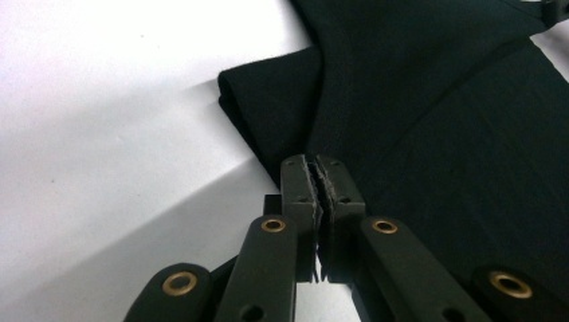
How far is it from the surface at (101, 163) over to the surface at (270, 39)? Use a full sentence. Going straight from the surface at (101, 163) to the surface at (270, 39) covers 4.0 inches.
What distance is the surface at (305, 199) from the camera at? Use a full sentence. Looking through the camera, the surface at (305, 199) is about 3.1 inches away.
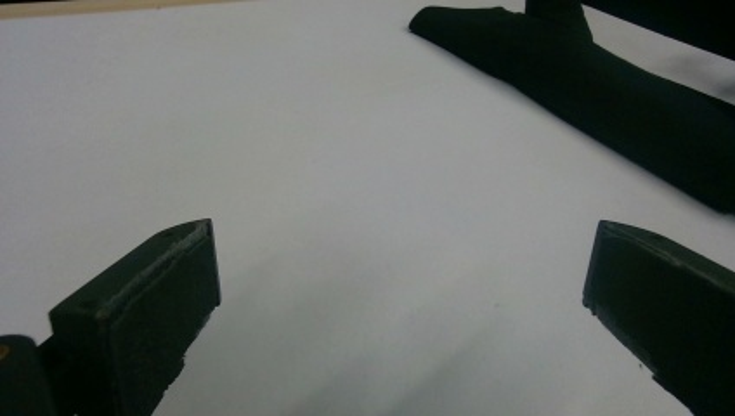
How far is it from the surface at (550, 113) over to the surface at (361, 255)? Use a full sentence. Going straight from the surface at (550, 113) to the surface at (361, 255) covers 8.8 inches.
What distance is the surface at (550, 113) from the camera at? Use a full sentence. Looking through the camera, the surface at (550, 113) is about 12.0 inches away.
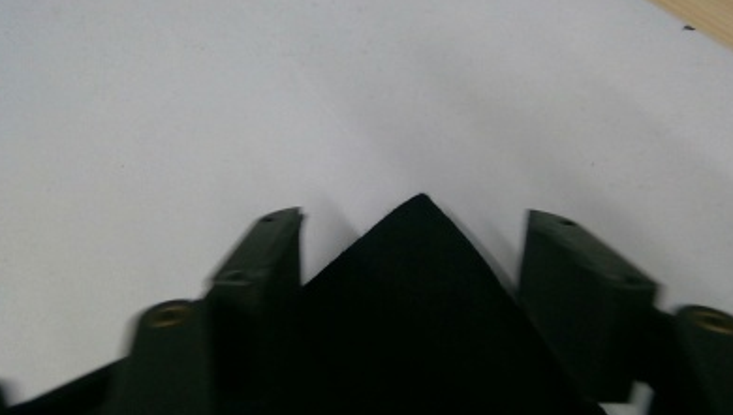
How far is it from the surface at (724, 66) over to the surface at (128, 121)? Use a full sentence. Going straight from the surface at (724, 66) to the surface at (128, 121) covers 7.9 inches.
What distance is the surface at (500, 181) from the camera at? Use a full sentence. Looking through the camera, the surface at (500, 181) is about 4.7 inches away.
